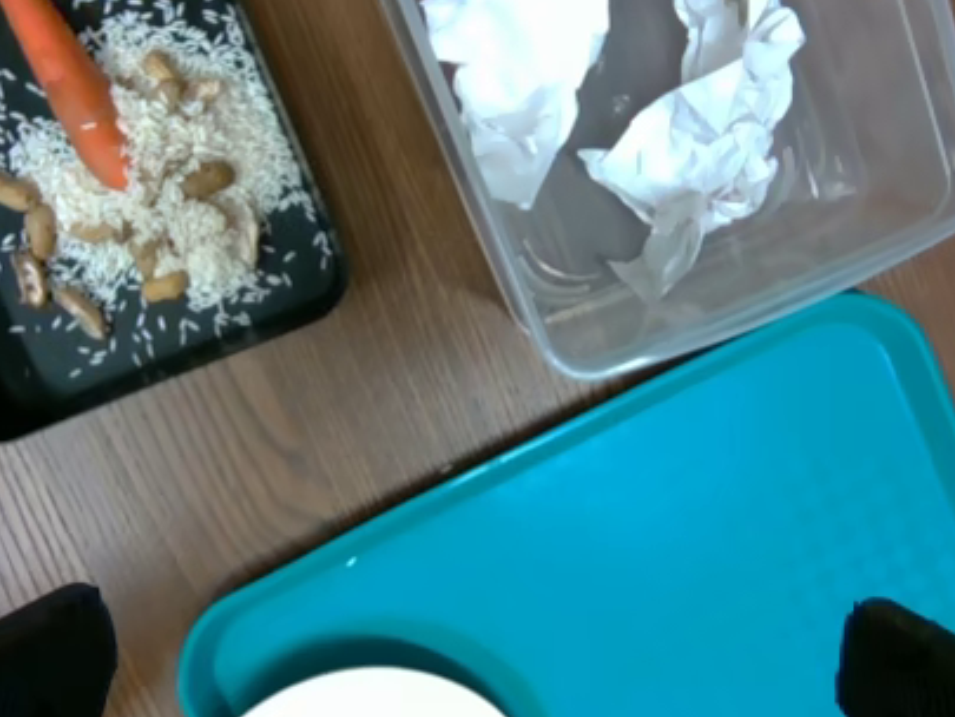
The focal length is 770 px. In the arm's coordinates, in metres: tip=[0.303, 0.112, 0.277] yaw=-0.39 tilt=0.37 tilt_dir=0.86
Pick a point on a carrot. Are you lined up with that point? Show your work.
Carrot: at (69, 76)
Where the gripper would land: (410, 365)
Error right in the image ≈ -0.144 m
Error up in the image ≈ 0.126 m
Image right, in the arm's axes = (cos(yaw), sin(yaw)) = (cos(-0.39), sin(-0.39)) = (0.925, -0.380)
Image up, in the arm's axes = (-sin(yaw), cos(yaw)) = (0.380, 0.925)
Move = error right * image right + error up * image up = -0.144 * (0.925, -0.380) + 0.126 * (0.380, 0.925) = (-0.085, 0.171) m
New position = tip + move = (0.303, 0.112) + (-0.085, 0.171) = (0.218, 0.283) m
Length of the move = sqrt((-0.085)^2 + 0.171^2) = 0.191 m
Lined up (within 0.02 m)? 0.191 >= 0.02, so no
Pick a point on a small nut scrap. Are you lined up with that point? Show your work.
Small nut scrap: at (12, 192)
Where the gripper would land: (410, 365)
Error right in the image ≈ -0.178 m
Error up in the image ≈ 0.079 m
Image right, in the arm's axes = (cos(yaw), sin(yaw)) = (cos(-0.39), sin(-0.39)) = (0.925, -0.380)
Image up, in the arm's axes = (-sin(yaw), cos(yaw)) = (0.380, 0.925)
Move = error right * image right + error up * image up = -0.178 * (0.925, -0.380) + 0.079 * (0.380, 0.925) = (-0.135, 0.141) m
New position = tip + move = (0.303, 0.112) + (-0.135, 0.141) = (0.168, 0.253) m
Length of the move = sqrt((-0.135)^2 + 0.141^2) = 0.195 m
Lined up (within 0.02 m)? 0.195 >= 0.02, so no
